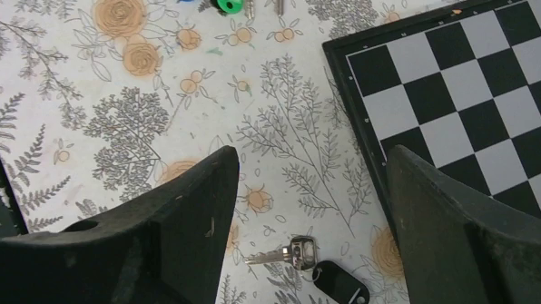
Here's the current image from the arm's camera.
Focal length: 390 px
- Will the fingertips stop short of the chessboard @ (523, 83) if the gripper is pushed forward 7 centimeters? (Y/N)
= Y
- As seen in the picture, which way should the gripper move horizontally to close the gap between itself and the chessboard @ (523, 83)?
= right
